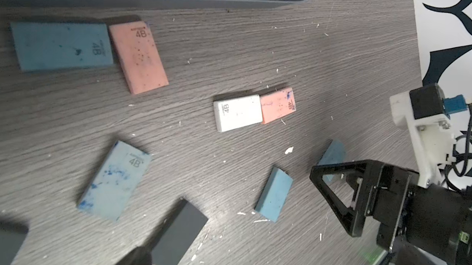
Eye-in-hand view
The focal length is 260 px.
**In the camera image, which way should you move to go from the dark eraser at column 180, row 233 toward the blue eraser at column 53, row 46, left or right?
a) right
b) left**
b)

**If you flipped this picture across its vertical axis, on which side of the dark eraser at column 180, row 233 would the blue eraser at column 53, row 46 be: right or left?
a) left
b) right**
b)

